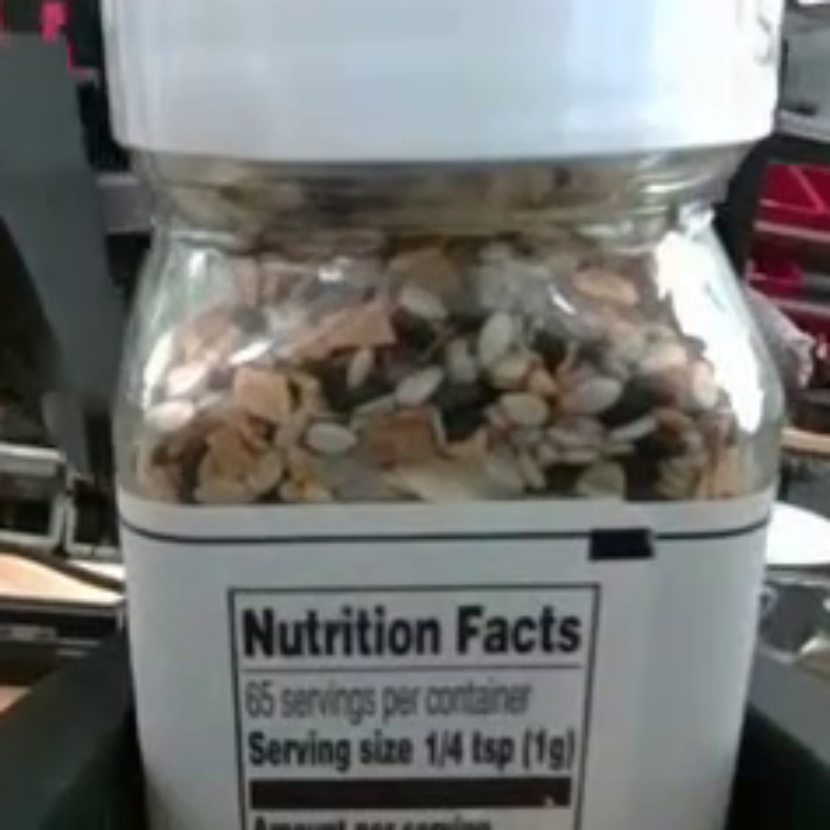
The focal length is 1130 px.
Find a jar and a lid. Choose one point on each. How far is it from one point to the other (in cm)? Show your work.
Jar: at (450, 418), depth ≈ 6.4 cm
Lid: at (513, 26), depth ≈ 5.8 cm
Difference across the image ≈ 2.0 cm
Depth difference = 6.4 - 5.8 = 0.6 cm
Straight-line distance = √(difference across the image² + depth difference²) = √(2.0² + 0.6²) = 2.1 cm
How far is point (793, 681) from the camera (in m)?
0.09
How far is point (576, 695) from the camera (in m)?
0.07
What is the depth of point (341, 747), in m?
0.07
